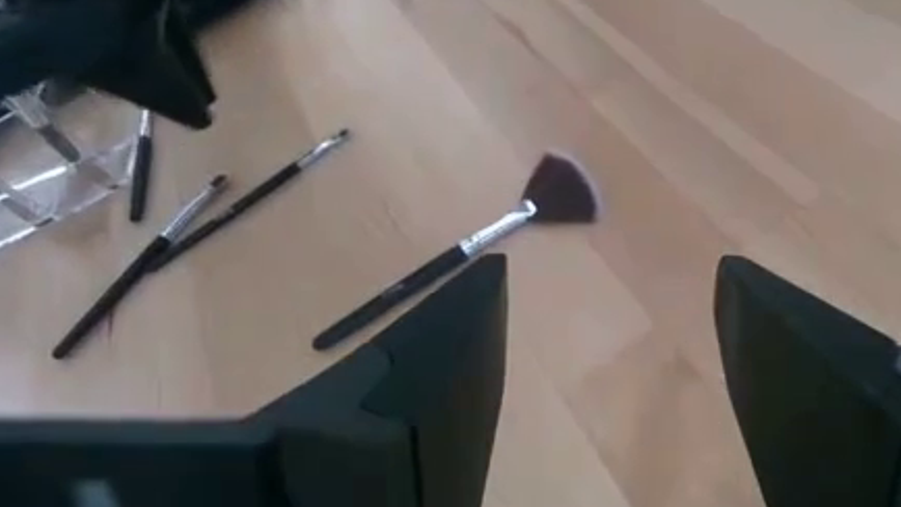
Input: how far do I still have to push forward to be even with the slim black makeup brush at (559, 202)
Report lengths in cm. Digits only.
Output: 21.2
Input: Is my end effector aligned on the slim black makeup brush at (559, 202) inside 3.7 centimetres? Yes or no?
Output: No.
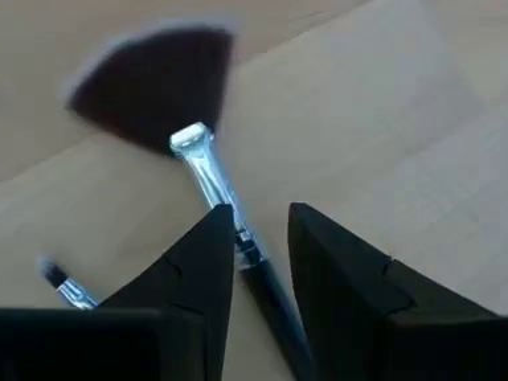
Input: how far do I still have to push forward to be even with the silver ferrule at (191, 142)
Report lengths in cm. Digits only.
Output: 1.5
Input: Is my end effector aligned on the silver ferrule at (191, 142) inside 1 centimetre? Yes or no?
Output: No.
